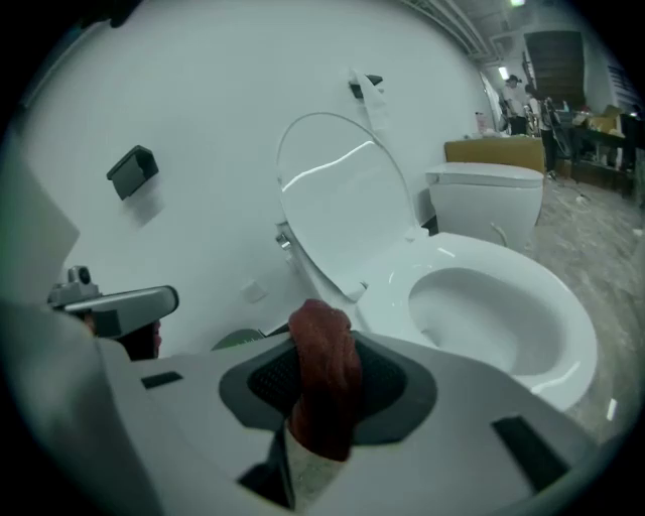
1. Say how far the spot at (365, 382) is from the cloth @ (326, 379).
27 mm
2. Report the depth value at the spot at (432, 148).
915 mm
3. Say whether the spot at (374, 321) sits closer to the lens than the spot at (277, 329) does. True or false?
true
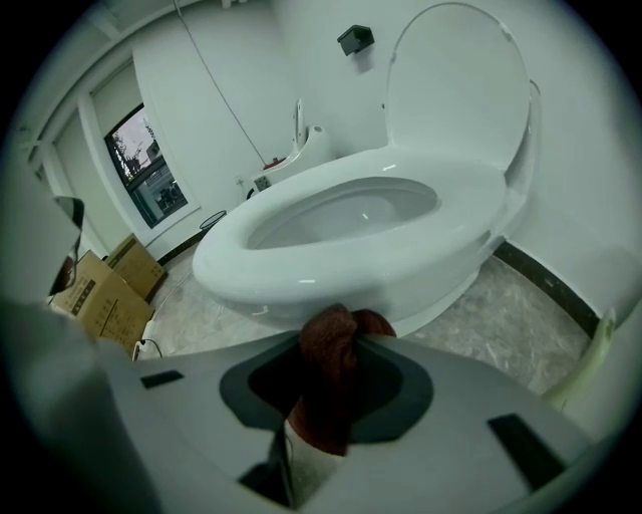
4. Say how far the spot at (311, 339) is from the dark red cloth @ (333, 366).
23 mm
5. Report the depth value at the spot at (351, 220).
380 mm
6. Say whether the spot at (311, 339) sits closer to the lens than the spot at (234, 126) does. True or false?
true
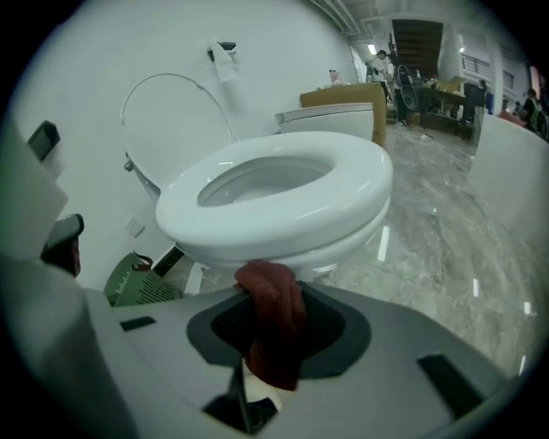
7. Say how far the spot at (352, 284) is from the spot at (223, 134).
716 mm
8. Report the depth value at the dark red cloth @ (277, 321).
80 mm
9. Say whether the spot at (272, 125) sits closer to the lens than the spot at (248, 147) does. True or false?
false
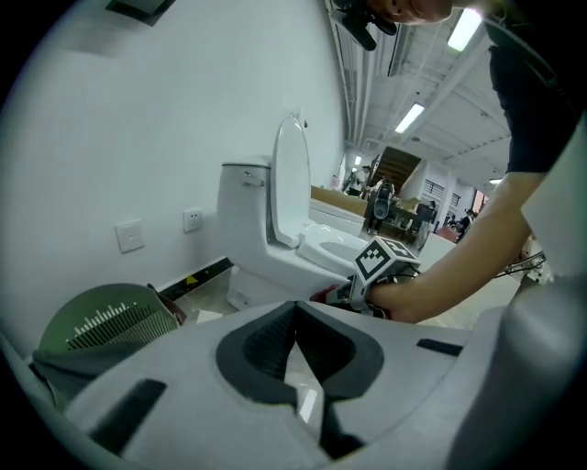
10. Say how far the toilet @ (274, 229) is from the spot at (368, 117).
3998 mm
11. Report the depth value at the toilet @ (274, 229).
399 mm
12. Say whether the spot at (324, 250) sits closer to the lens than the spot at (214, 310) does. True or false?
true
